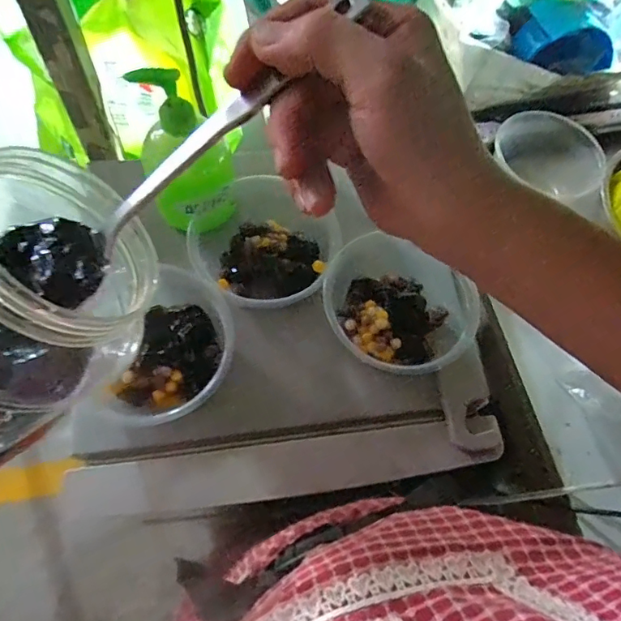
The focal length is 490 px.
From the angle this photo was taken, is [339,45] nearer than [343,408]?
Yes

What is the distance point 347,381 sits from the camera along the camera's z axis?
1.504 ft

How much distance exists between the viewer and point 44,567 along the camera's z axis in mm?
1050

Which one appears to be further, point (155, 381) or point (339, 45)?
point (155, 381)

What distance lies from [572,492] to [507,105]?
0.510 metres

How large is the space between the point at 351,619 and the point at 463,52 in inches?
26.84

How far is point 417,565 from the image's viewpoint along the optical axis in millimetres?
252

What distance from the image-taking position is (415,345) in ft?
1.524

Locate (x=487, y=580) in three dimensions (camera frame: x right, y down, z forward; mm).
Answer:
(89, 136, 246)

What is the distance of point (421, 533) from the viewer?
27.5cm

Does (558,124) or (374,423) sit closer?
(374,423)

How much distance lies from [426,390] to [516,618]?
0.820ft

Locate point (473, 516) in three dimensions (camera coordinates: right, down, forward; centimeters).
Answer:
(9.5, 12.1, 28.6)

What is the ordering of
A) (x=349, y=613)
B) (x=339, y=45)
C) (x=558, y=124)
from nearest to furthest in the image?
1. (x=339, y=45)
2. (x=349, y=613)
3. (x=558, y=124)

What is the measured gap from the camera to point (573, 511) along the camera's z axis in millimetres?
506

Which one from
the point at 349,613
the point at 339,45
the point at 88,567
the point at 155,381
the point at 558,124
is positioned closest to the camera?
the point at 339,45

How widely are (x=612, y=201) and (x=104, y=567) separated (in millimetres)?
1222

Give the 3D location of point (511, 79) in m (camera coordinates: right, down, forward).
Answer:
(0.270, -0.310, 0.654)

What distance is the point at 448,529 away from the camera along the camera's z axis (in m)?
0.279

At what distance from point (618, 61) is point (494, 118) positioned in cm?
18.7

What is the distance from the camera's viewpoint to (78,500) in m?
1.118

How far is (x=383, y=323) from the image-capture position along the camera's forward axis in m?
0.445

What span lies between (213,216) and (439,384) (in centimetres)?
27.1
